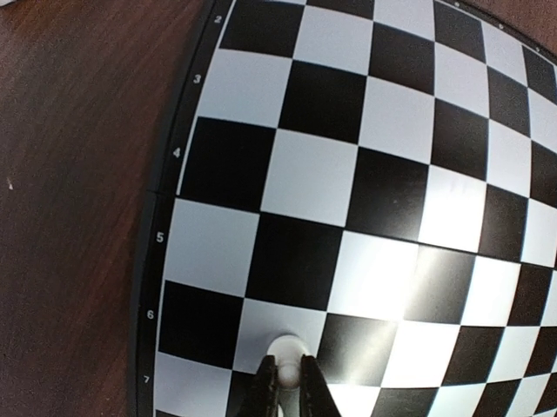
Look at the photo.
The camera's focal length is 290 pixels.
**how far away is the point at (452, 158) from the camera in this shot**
Roughly 11.0 cm

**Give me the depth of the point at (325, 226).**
Roughly 10.7 cm

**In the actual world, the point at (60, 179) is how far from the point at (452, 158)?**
Roughly 18.6 cm

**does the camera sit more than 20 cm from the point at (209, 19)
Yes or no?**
No

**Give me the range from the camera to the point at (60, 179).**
Roughly 11.8 cm

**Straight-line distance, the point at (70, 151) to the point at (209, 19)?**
Roughly 9.4 cm

